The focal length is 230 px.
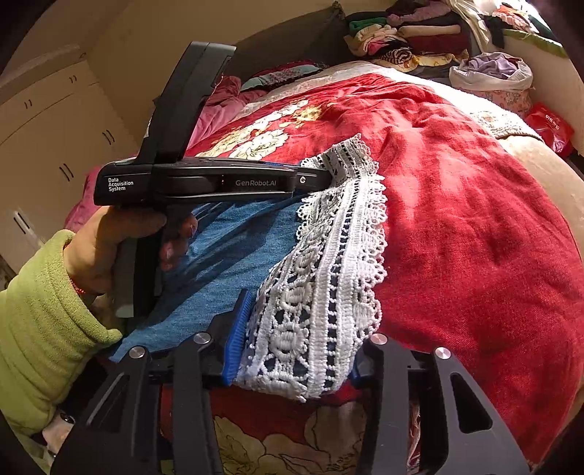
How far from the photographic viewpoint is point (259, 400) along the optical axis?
0.096m

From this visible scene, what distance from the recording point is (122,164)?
8.6 cm

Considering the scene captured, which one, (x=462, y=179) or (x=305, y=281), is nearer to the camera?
(x=305, y=281)

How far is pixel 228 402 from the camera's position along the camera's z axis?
0.331 ft

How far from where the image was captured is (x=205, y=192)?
105 millimetres

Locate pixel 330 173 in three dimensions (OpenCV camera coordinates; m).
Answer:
(0.033, -0.054, 0.173)

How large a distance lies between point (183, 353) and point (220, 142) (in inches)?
21.32

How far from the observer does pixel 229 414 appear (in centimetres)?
9.7

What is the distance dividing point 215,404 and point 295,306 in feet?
0.287

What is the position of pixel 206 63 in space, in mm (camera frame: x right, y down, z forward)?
(-46, -96, 87)

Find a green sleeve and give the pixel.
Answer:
[39,328]

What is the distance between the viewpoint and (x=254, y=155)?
32.2 centimetres

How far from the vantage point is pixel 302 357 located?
7.3 cm

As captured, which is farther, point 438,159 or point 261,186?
point 438,159

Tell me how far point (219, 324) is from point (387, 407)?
7.2 cm

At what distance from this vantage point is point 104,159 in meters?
1.886

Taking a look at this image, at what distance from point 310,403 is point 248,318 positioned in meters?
0.053

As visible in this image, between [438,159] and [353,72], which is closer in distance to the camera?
[438,159]
